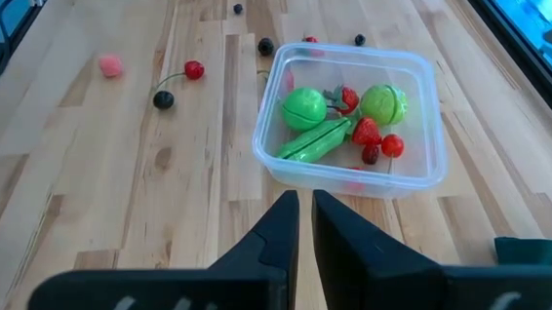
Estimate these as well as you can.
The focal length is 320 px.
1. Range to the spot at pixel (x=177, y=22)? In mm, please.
508 mm
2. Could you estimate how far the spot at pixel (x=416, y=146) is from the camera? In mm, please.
347 mm
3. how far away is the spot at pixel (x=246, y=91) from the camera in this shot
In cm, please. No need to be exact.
42 cm
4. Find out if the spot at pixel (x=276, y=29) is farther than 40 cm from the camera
Yes
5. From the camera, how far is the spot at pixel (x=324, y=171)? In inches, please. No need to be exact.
12 in
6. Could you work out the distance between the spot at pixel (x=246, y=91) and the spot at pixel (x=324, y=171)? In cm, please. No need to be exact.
18 cm
